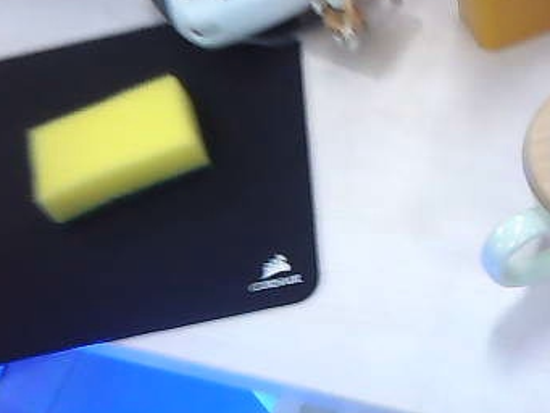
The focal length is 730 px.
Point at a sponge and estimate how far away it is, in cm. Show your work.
Location: (136, 139)
Edge pixels: (33, 180), (193, 116)
Apparent size = √((193 - 33)² + (180 - 116)²) = 172 px
Actual size ≈ 10.6 cm
Depth = focal length · actual size / apparent size = 730 · 10.6 / 172 = 45.0 cm
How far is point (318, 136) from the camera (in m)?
0.490
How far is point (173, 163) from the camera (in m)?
0.466
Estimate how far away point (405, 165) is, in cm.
46.3
